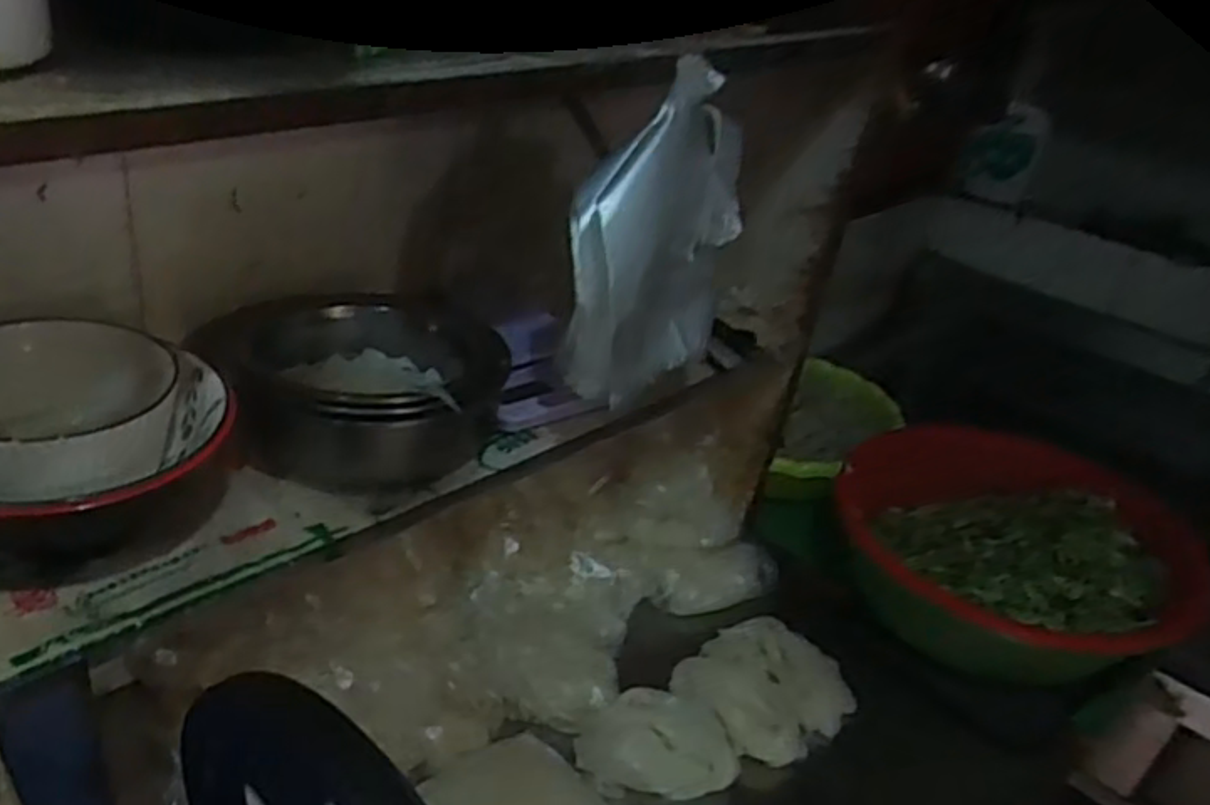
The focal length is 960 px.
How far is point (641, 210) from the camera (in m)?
0.645
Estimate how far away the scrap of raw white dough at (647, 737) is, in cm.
84.8
